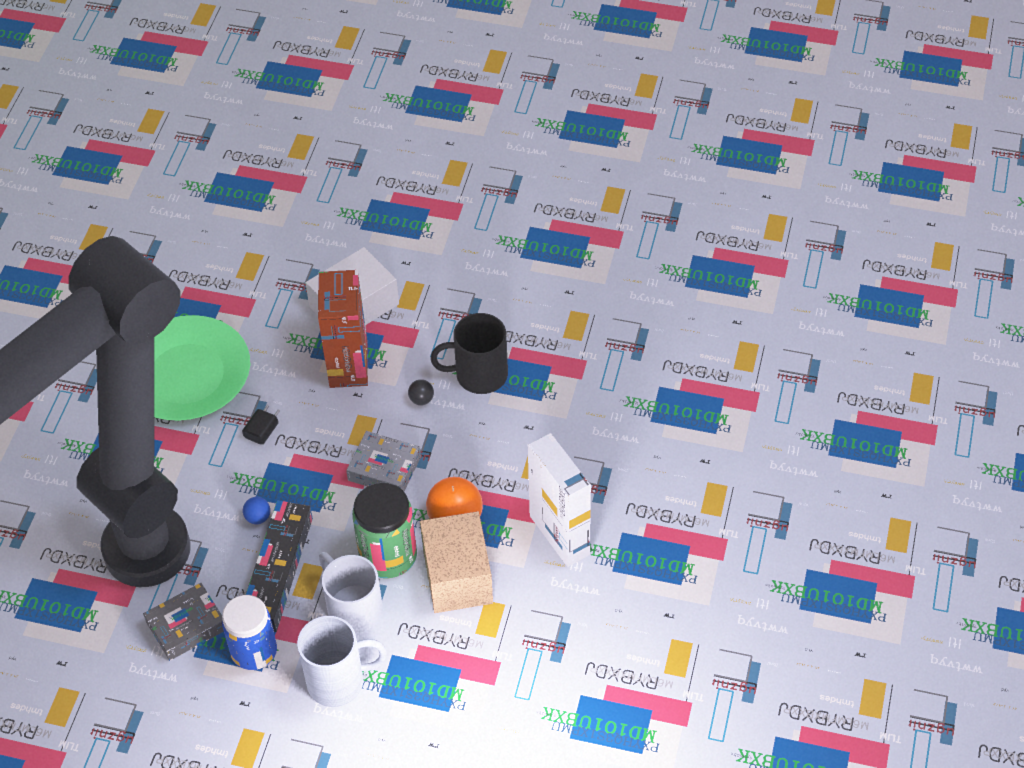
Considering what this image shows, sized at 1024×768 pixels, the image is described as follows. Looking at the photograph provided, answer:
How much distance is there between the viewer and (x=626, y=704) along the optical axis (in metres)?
2.640

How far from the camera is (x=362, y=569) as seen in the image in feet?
8.910

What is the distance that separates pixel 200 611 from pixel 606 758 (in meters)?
0.595

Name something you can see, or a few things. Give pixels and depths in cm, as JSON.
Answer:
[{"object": "box", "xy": [184, 621], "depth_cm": 270.1}]

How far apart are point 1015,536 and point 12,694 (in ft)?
4.632

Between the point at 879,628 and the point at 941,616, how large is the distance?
0.089m

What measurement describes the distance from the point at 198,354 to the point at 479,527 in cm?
57.5

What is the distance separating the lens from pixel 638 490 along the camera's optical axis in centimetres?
284.4

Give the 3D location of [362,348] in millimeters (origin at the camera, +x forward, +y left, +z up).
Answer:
(2892, 220, 52)

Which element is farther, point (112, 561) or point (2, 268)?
point (2, 268)

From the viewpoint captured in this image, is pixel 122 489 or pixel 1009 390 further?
pixel 1009 390

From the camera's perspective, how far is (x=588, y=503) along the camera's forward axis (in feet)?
8.756

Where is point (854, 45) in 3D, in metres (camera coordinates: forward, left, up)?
(3.375, -0.588, 0.582)

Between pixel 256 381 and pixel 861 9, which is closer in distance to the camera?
pixel 256 381

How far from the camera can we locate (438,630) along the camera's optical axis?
2.714 meters

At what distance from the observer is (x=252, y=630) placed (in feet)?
8.542

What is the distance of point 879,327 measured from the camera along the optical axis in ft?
9.877

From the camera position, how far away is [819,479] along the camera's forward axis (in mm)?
2848
